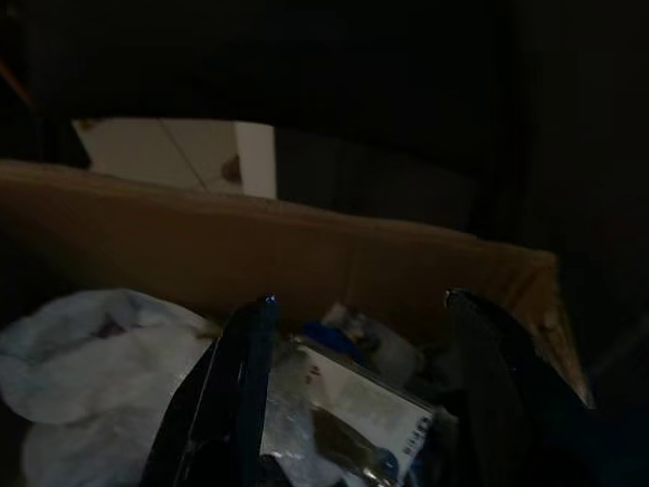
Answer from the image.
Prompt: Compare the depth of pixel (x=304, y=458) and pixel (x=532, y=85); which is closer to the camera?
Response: Pixel (x=304, y=458)

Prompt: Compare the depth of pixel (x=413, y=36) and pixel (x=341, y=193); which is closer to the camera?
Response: Pixel (x=413, y=36)

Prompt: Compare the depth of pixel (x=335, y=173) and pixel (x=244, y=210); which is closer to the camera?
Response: Pixel (x=244, y=210)

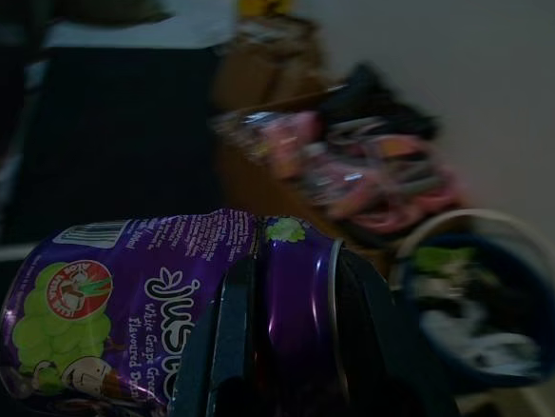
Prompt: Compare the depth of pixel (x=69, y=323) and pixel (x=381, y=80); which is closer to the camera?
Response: Pixel (x=69, y=323)

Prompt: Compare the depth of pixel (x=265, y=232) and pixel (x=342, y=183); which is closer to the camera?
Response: Pixel (x=265, y=232)

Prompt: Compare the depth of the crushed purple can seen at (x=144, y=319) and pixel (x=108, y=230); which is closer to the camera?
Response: The crushed purple can seen at (x=144, y=319)

